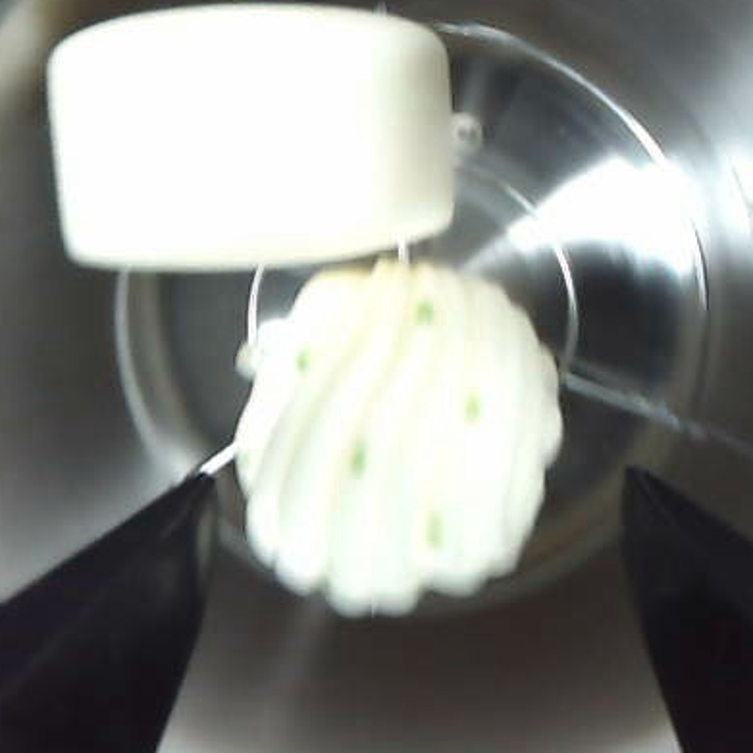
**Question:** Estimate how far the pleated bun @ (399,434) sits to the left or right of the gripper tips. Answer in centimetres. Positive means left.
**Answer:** +0.4

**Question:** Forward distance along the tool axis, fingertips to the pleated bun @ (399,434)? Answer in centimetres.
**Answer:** 0.7

